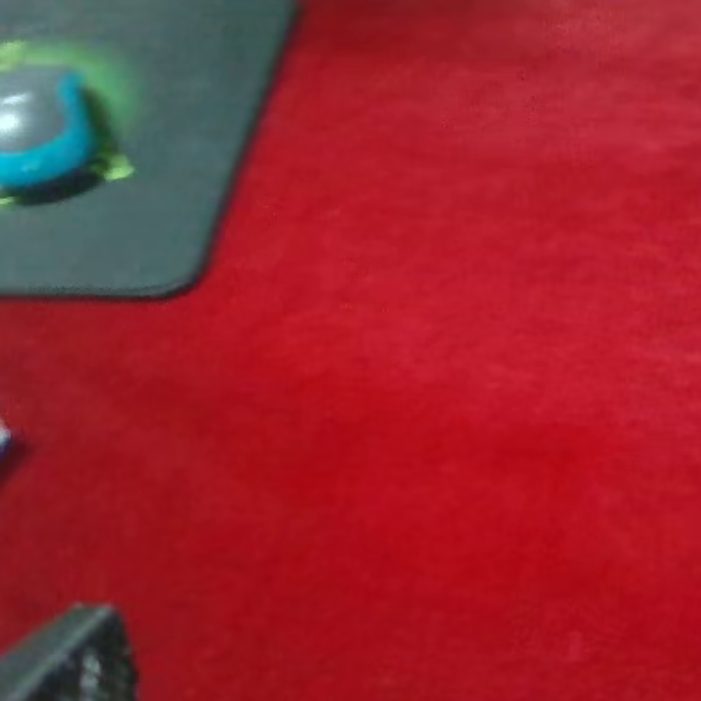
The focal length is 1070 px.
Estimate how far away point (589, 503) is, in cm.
41.6
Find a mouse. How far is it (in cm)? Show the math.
Location: (33, 138)
Opposite edges: (12, 70), (45, 185)
Size in the image = √((45 − 12)² + (185 − 70)²) = 120 px
Actual size ≈ 6.1 cm
Depth = focal length × actual size / size in the image = 1070 × 6.1 / 120 = 54.4 cm
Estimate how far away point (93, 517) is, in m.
0.429
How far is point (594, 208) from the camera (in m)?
0.518
